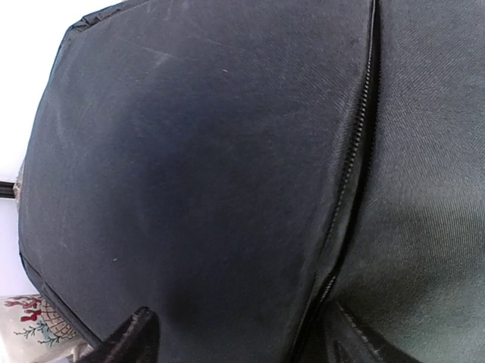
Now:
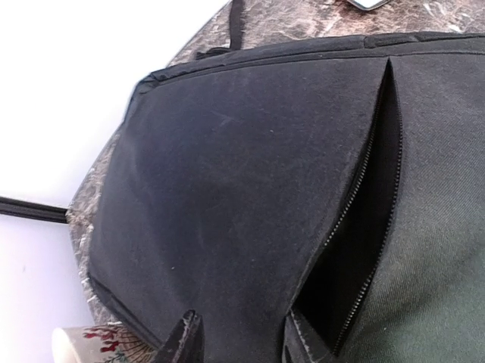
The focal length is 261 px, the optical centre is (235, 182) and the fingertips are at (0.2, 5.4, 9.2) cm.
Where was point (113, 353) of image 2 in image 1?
[34, 323]
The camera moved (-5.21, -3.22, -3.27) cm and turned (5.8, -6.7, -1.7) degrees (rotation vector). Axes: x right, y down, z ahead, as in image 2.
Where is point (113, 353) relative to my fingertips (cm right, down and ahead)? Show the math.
Same point in image 1: (34, 323)
Lens distortion: too large to triangulate
Estimated depth ≈ 22.1 cm
Right of the camera ≈ -13.5 cm
Down from the camera ≈ 18.8 cm
Offset = (right, down, depth) - fingertips = (-13.5, 18.8, 22.1) - (0.2, 5.4, 9.2) = (-13.7, 13.4, 12.9) cm
If I closed now, would that point be between the fingertips? no
